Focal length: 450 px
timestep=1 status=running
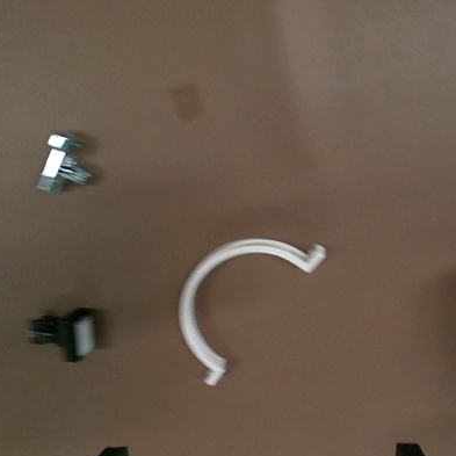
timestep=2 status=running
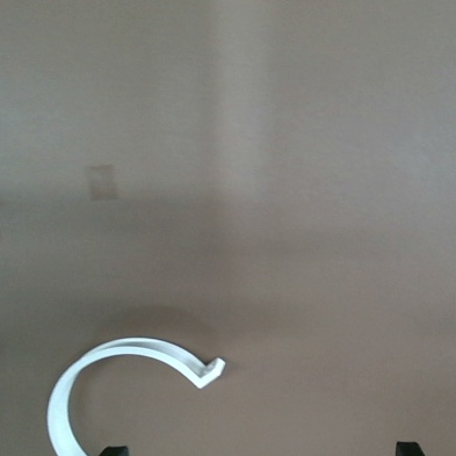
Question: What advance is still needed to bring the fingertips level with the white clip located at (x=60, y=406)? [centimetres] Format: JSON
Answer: {"answer_cm": 25.2}

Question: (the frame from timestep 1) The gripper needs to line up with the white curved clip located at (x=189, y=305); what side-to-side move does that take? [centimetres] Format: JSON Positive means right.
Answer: {"right_cm": -10.1}

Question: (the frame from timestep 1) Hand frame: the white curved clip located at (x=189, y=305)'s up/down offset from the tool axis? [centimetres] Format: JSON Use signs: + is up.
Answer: {"up_cm": 1.1}

